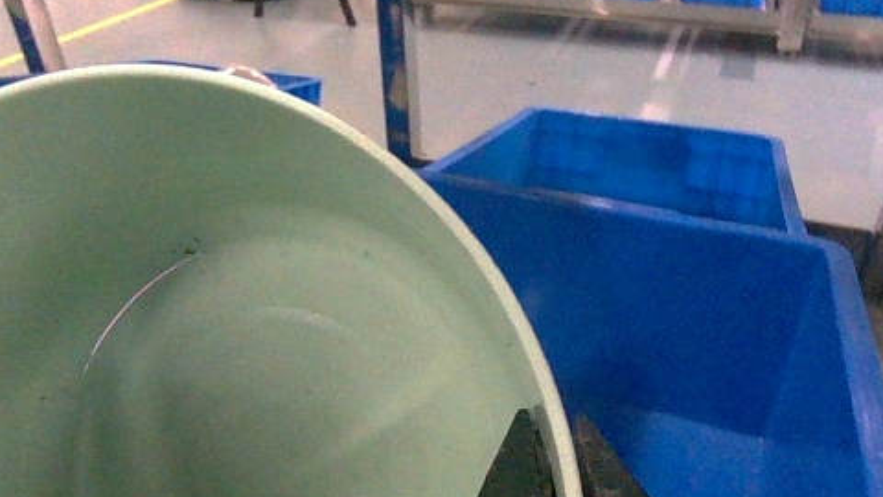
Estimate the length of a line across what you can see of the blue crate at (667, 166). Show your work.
Physical span ≈ 32.3 cm
Edge pixels: (481, 137), (792, 186)
Span in the image = √((792 − 481)² + (186 − 137)²) = 315 px
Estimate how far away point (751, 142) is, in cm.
92.8
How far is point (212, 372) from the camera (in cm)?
13.4
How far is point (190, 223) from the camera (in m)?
0.125
